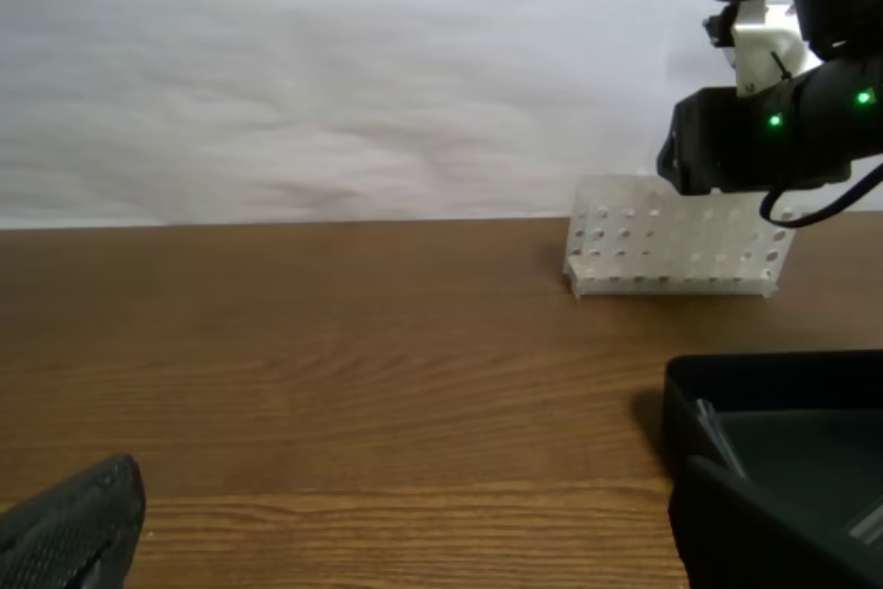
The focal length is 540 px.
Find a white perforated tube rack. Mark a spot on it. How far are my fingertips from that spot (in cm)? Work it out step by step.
Where the fingertips would meet: pixel (405, 489), depth ≈ 9.7 cm
White perforated tube rack: pixel (658, 243), depth ≈ 46.4 cm
Forward = object depth - fingertip depth = 46.4 - 9.7 = 36.7 cm
Right of the fingertips ≈ 21.7 cm
Down from the fingertips ≈ -7.5 cm
Distance = sqrt(forward^2 + right^2 + down^2) = sqrt(36.7^2 + 21.7^2 + (-7.5)^2) = 43.3 cm
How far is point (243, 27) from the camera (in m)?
0.532
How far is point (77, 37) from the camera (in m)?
0.534
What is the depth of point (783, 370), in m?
0.337
